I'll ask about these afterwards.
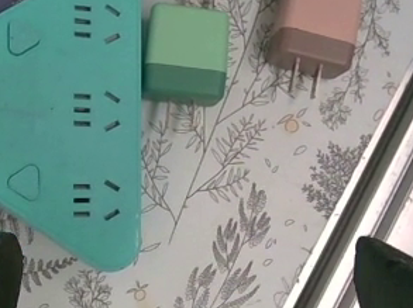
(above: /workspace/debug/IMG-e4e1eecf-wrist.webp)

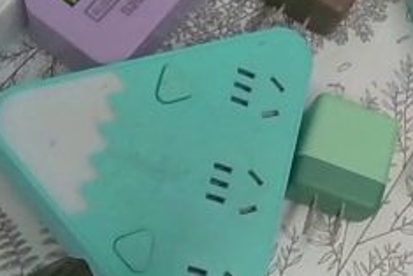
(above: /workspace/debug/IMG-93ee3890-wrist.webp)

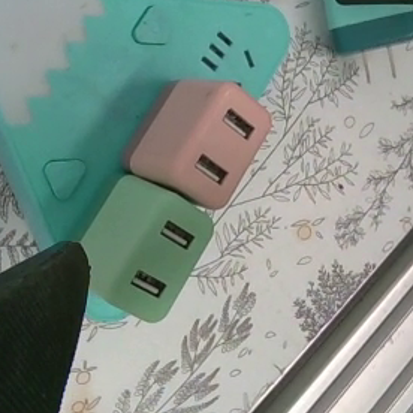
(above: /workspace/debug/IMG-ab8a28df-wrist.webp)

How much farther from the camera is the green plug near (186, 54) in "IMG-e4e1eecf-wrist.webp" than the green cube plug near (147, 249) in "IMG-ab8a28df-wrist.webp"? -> 8.7 cm
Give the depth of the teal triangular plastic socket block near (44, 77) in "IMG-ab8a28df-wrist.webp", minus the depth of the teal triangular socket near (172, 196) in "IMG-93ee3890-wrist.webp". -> -5.3 cm
